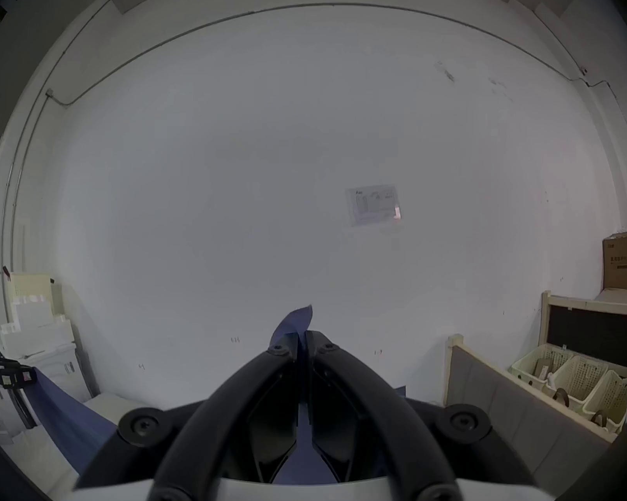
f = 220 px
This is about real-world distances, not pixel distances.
Euclidean distance pixel (153, 347) to pixel (469, 190) - 178.2 centimetres
pixel (398, 388) depth estimate - 86.0 centimetres
pixel (153, 347) distance from lens - 87.8 centimetres
Euclidean distance pixel (398, 388) to pixel (229, 199) - 115.1 centimetres
camera range to pixel (186, 200) - 90.0 centimetres
depth at pixel (196, 148) - 90.7 centimetres
pixel (469, 190) depth estimate - 88.8 centimetres
